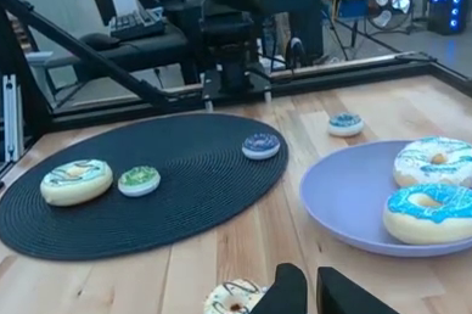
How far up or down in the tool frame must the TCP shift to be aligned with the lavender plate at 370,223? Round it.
Down by 0.08 m.
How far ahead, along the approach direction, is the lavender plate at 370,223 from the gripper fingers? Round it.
Approx. 0.25 m.
